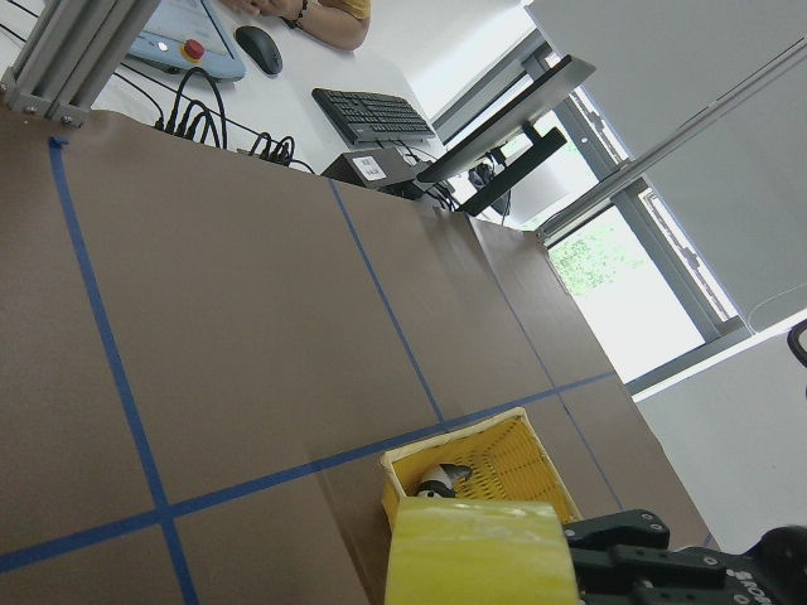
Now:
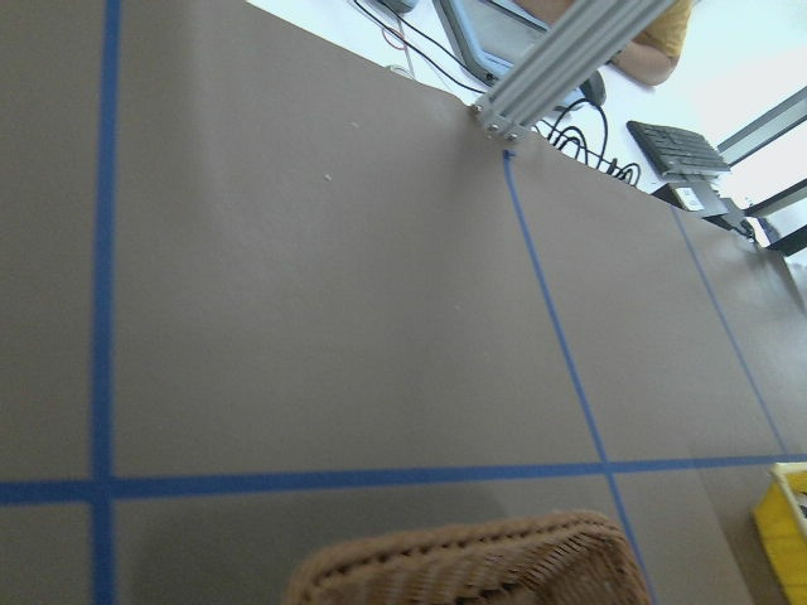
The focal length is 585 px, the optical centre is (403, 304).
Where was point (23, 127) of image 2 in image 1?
out of view
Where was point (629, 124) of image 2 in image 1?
[315, 92]
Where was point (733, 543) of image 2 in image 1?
[355, 545]
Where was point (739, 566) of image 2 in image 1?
[360, 568]
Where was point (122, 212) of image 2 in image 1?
out of view
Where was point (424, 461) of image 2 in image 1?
out of view
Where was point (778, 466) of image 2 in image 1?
[387, 456]
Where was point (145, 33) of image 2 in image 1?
out of view
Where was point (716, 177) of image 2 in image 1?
[421, 141]
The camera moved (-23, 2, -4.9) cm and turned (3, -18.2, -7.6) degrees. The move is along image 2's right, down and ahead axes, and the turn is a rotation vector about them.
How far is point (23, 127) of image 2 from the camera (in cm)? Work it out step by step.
Match in image 1: out of view, so can't triangulate
Depth by eye ≈ 32.9 cm
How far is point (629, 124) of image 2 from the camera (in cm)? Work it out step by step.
Match in image 1: (315, 92)
Lens distortion: small
Corrected for the turn = (315, 92) rotated by (-3, 18.2, 7.6) degrees = (529, 127)
Parallax in x = 529 - 629 = -100 px
Pixels from centre = 529 - 403 = 126 px
Depth = (focal length * move right - pixels from centre * move ahead) / parallax = (585 * (-23) - 126 * (-4.9)) / (-100) = (-13455 - (-617.4)) / (-100) = -12837.6 / (-100) = 128.4 cm
